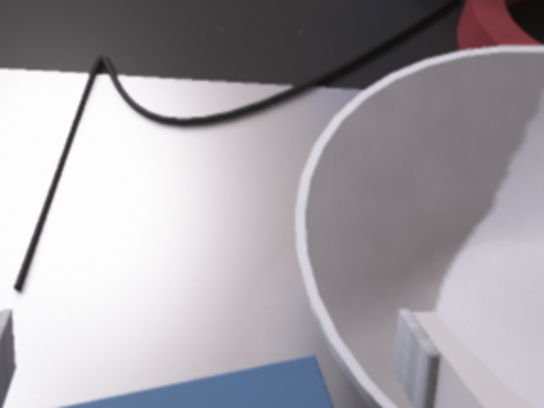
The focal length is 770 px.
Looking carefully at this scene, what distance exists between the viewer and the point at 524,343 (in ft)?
0.970

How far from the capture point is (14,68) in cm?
36.9

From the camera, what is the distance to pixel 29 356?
0.914 feet

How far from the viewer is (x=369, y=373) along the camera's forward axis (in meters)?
0.261

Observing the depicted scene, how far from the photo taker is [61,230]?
1.028 ft

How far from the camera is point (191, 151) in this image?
0.344m
